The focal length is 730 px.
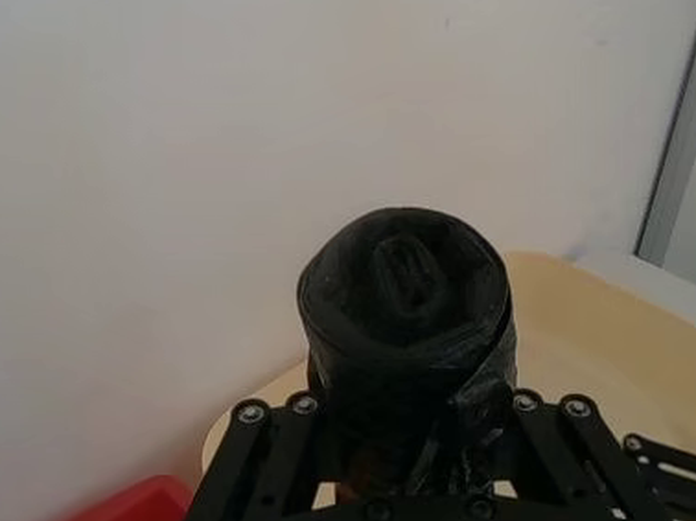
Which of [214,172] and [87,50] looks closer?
[87,50]

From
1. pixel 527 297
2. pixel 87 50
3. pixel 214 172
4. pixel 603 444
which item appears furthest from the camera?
pixel 527 297

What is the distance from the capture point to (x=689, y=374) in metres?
0.542

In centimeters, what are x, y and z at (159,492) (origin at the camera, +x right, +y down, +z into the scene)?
(-10.6, 13.2, 42.0)

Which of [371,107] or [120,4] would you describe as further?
[371,107]

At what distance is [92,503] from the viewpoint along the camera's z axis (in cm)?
43.1

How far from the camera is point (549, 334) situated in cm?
61.8

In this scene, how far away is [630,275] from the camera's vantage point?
2.509 feet

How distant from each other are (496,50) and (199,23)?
0.868 ft

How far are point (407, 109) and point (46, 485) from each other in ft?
1.044

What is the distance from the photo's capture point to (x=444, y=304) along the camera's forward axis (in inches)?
5.64

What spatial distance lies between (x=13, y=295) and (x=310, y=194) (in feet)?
0.607

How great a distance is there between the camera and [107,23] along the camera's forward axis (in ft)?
1.078

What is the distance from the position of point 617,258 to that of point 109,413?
595 mm

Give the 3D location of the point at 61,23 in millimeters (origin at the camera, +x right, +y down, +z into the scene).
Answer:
(-121, -101, 315)

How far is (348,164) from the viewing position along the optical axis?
1.574 ft

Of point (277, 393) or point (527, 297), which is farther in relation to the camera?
point (527, 297)

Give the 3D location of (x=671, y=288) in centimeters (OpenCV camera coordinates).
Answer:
(33.3, 2.8, 72.5)

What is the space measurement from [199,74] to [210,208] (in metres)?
0.079

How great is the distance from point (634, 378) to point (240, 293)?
328 mm

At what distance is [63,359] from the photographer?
0.386m

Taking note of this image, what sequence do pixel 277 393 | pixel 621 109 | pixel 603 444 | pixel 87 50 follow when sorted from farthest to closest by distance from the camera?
1. pixel 621 109
2. pixel 277 393
3. pixel 87 50
4. pixel 603 444

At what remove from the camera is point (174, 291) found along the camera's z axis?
421 millimetres
